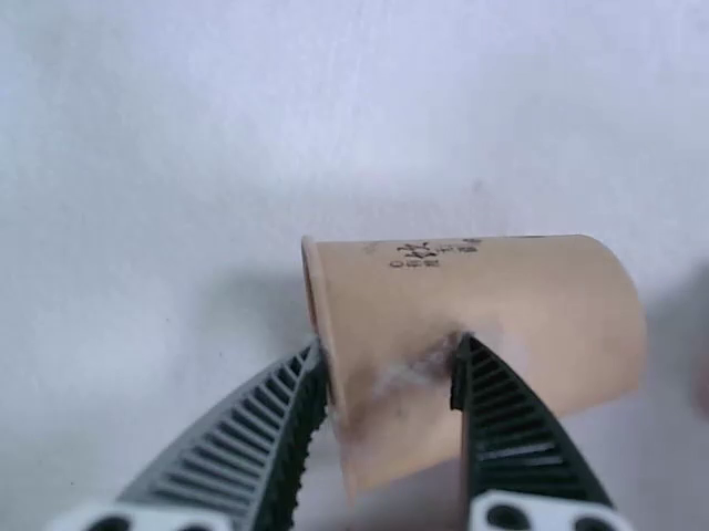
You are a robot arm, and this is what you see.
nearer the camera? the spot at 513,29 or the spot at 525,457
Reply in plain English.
In the depth comparison of the spot at 513,29 and the spot at 525,457, the closer one is the spot at 525,457.
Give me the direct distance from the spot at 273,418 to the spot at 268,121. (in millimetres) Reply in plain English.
The spot at 273,418 and the spot at 268,121 are 107 mm apart.
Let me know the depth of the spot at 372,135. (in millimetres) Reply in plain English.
The spot at 372,135 is at a depth of 171 mm.
